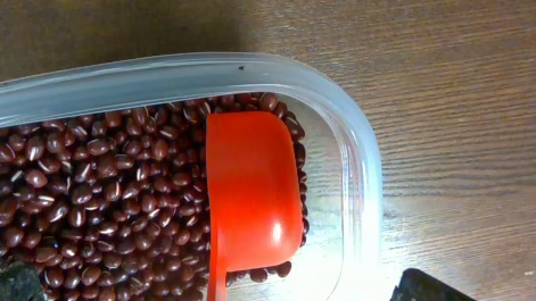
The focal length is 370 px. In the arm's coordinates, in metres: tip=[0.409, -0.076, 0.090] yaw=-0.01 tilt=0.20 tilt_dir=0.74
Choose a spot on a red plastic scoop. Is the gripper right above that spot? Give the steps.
Red plastic scoop: pixel (256, 224)
Going straight down, the gripper lands at: (203, 199)
Offset right in the picture: about 0.015 m
Offset up in the picture: about 0.002 m
Picture right, in the arm's axes = (cos(yaw), sin(yaw)) = (cos(-0.01), sin(-0.01)) = (1.000, -0.010)
Picture up, in the arm's axes = (-sin(yaw), cos(yaw)) = (0.010, 1.000)
Move = offset right * picture right + offset up * picture up = 0.015 * (1.000, -0.010) + 0.002 * (0.010, 1.000) = (0.015, 0.002) m
Goal = tip + move = (0.409, -0.076) + (0.015, 0.002) = (0.424, -0.074) m
Distance to move = sqrt(0.015^2 + 0.002^2) = 0.015 m
Lined up (within 0.02 m)? 0.015 < 0.02, so yes
